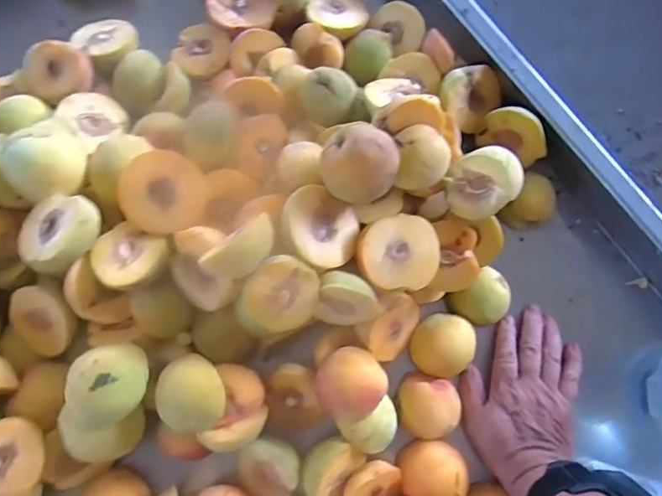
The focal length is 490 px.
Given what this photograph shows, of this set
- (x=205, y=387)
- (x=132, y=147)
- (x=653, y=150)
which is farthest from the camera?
(x=653, y=150)

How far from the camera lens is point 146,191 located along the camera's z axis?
0.394m

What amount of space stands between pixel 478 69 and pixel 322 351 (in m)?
0.301

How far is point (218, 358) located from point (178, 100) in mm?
252

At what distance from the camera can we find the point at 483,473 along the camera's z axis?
1.376 ft

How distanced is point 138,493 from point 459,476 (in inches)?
10.65

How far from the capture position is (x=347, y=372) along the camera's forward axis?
37.8 cm

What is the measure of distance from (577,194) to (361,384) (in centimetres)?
28.6

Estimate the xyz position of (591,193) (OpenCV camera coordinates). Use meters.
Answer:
(0.253, -0.053, 0.463)

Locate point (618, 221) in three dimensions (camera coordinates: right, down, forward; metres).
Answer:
(0.275, -0.025, 0.455)

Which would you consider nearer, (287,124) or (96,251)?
(96,251)

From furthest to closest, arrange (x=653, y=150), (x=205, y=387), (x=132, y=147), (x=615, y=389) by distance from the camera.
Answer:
(x=653, y=150) → (x=615, y=389) → (x=132, y=147) → (x=205, y=387)

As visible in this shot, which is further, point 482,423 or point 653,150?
point 653,150

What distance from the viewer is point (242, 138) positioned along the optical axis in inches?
16.88

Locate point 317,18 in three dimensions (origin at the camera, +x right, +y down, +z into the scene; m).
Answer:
(-0.013, -0.228, 0.482)

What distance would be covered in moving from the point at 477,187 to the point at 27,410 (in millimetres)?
417

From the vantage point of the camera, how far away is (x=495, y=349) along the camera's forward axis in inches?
17.12

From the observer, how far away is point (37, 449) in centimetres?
38.7

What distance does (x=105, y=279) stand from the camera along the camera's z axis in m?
0.380

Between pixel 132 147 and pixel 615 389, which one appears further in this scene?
pixel 615 389

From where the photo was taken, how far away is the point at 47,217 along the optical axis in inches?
15.26

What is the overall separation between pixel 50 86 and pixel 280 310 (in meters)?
0.321

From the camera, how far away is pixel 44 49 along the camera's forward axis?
0.484 metres
